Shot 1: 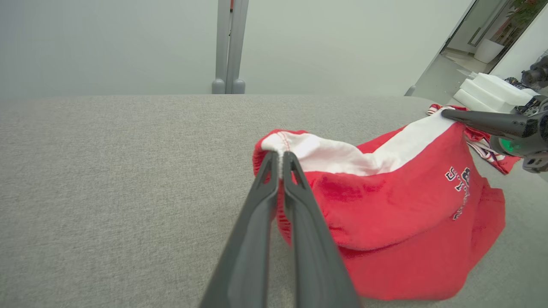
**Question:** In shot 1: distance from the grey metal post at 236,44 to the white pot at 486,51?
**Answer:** 5022 mm

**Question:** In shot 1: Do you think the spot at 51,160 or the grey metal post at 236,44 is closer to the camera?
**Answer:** the spot at 51,160

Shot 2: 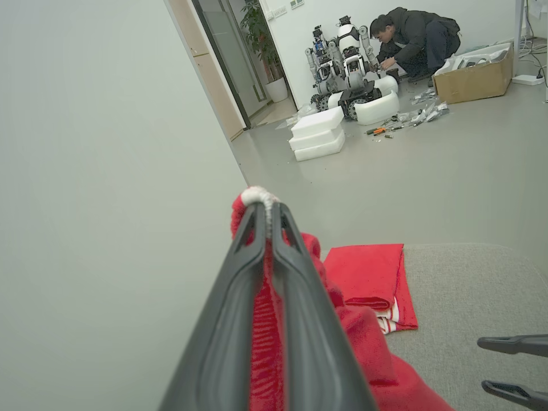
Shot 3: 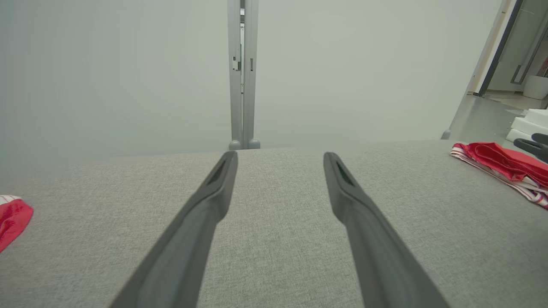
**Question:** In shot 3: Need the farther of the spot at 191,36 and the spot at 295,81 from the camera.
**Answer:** the spot at 295,81

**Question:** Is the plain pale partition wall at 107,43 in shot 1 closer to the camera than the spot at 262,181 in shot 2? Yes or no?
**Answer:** yes

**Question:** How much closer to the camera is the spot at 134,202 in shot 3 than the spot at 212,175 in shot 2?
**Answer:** 707 mm

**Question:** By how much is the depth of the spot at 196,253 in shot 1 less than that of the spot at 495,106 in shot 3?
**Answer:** 2422 mm

